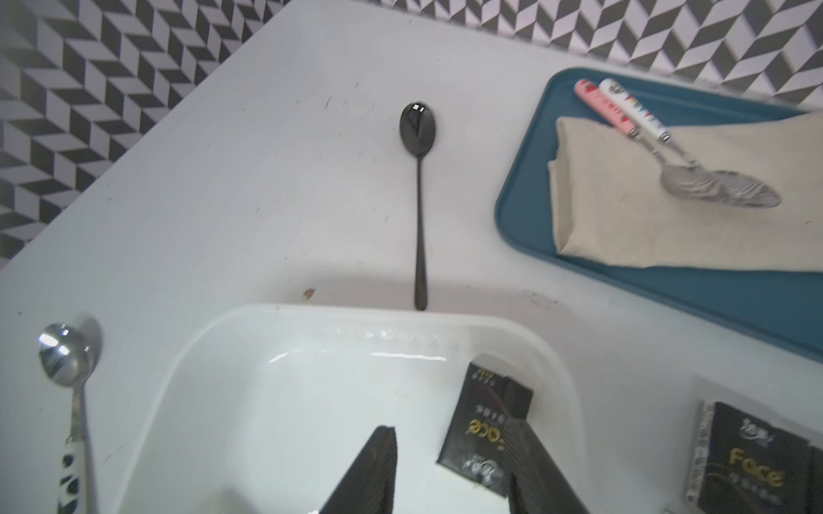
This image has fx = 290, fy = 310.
> What sign is the beige cloth @ (624, 213)'s horizontal offset from centre if rightward counts as positive, negative or positive?
positive
> If you cut the photo in half but wanted to keep the part of the box @ (267, 401), which half would you throw away, left or right?
right
